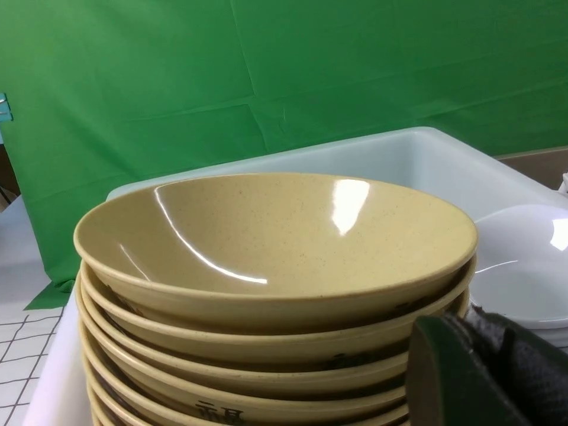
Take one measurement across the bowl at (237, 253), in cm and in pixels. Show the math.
Real size: about 18.0 cm
Edges: (79, 253), (473, 253)
Size in the image = 473 - 79 = 394 px
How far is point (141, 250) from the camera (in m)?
0.323
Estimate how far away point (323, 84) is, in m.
0.628
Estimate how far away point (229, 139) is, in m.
0.652
